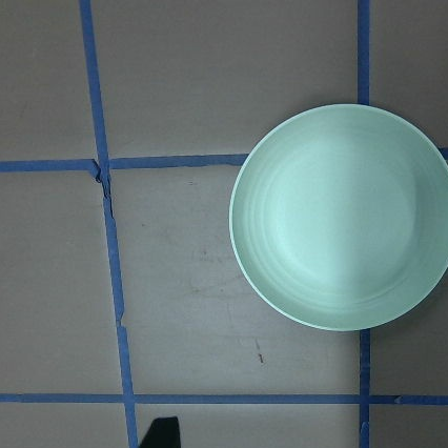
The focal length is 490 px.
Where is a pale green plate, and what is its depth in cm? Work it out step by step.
Position in the image: (346, 216)
Edges: (293, 116), (395, 318)
Apparent size = √((395 − 293)² + (318 − 116)²) = 226 px
Physical size ≈ 20.3 cm
Distance = focal length × physical size / apparent size = 490 × 20.3 / 226 = 44.0 cm
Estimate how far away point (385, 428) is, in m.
0.50
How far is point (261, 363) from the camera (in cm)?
48.9
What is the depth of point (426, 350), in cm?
47.6
